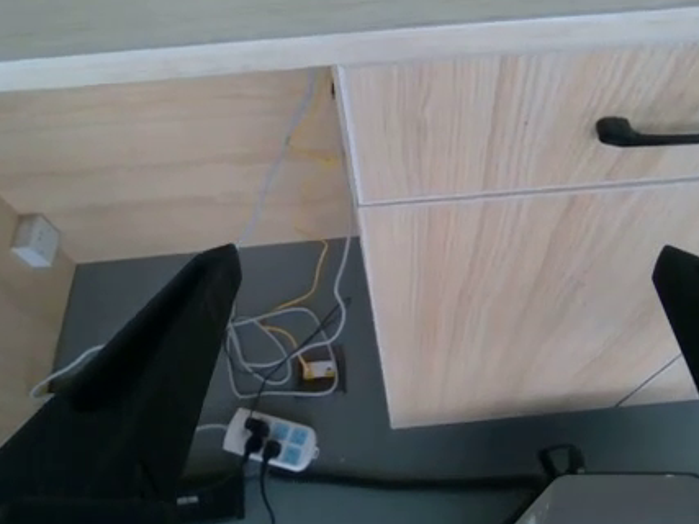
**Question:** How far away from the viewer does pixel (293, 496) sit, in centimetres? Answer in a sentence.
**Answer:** Pixel (293, 496) sits 100.4 centimetres from the camera.

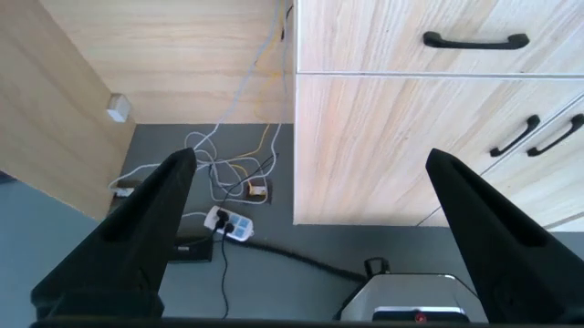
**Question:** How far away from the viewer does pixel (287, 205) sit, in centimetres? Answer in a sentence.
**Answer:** Pixel (287, 205) sits 111.5 centimetres from the camera.

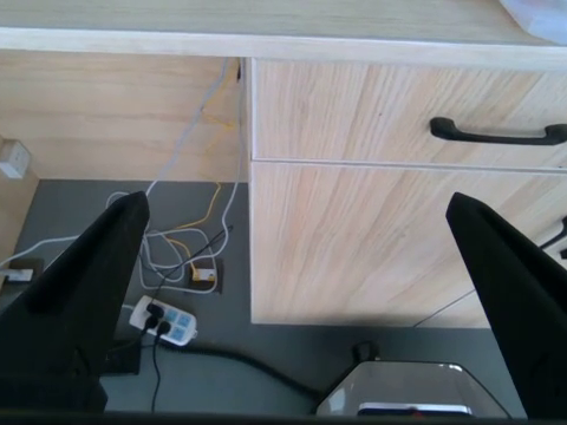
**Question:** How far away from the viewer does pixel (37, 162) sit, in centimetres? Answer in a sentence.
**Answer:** Pixel (37, 162) sits 111.3 centimetres from the camera.

